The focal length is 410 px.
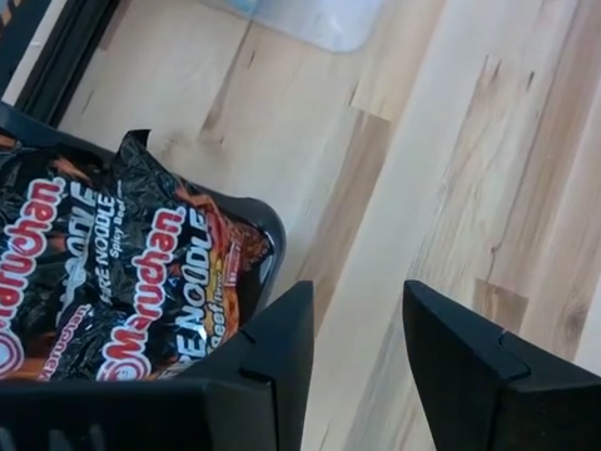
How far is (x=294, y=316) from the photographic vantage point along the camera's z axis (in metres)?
0.083

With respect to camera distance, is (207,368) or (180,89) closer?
(207,368)

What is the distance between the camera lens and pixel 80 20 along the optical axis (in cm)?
28.5

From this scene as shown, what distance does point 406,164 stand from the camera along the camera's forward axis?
291mm

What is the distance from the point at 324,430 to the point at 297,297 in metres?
0.212

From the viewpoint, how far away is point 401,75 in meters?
0.299

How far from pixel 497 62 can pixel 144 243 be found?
280 millimetres

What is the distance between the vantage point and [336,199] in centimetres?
28.8

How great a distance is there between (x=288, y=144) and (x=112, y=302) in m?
0.156

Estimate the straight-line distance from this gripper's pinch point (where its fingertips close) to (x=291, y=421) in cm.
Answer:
4.3

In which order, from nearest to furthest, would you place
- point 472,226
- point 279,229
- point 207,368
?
point 207,368 < point 279,229 < point 472,226

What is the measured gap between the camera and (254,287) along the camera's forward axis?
0.240 m

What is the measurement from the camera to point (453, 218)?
28.6 centimetres

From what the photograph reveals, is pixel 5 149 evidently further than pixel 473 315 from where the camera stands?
Yes

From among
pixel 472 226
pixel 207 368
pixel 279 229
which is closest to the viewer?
pixel 207 368

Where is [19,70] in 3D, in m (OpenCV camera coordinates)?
(-0.187, -0.103, 0.278)

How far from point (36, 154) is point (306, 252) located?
0.164 metres

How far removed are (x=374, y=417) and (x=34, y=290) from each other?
0.702 ft

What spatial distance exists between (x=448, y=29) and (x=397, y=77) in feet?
0.187

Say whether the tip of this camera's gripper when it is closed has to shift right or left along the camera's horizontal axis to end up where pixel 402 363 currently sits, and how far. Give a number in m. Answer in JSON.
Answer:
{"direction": "right", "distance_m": 0.055}

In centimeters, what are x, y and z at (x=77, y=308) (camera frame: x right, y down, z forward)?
(-10.7, 4.0, 19.8)

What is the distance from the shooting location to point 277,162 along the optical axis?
29.1cm

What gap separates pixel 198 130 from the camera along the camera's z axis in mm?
293

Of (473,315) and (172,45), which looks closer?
(473,315)

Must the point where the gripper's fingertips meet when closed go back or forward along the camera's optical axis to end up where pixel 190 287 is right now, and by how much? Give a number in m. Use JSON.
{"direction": "forward", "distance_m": 0.109}

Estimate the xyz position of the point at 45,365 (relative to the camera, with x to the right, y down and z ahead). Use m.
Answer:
(-0.115, 0.063, 0.187)

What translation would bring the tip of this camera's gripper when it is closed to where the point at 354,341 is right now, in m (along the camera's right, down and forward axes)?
(0.022, 0.059, 0.167)
